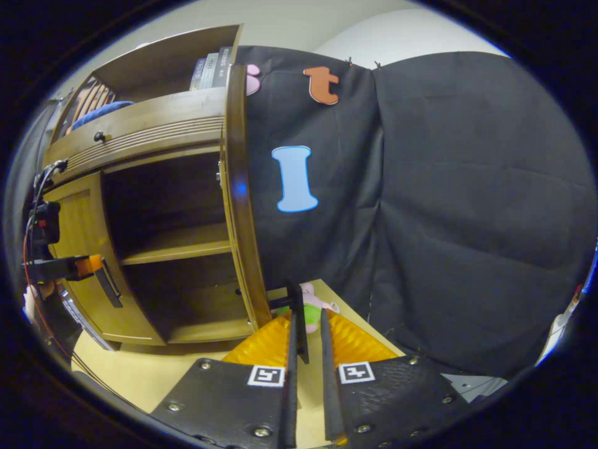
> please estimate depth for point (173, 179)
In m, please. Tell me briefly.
It's 0.489 m away.
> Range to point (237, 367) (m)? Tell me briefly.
Depth: 0.062 m.
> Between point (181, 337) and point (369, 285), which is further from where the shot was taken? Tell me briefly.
point (369, 285)
